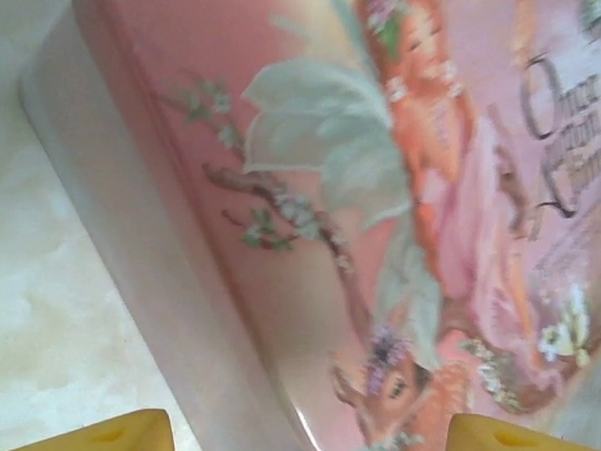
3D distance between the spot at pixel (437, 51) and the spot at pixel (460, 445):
10 centimeters
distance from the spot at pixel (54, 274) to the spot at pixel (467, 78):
13 centimeters
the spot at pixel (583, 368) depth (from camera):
19 centimeters
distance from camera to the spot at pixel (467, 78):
14 centimeters
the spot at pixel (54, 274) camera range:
15 centimeters
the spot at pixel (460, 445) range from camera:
8 centimeters
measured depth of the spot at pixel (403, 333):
12 centimeters
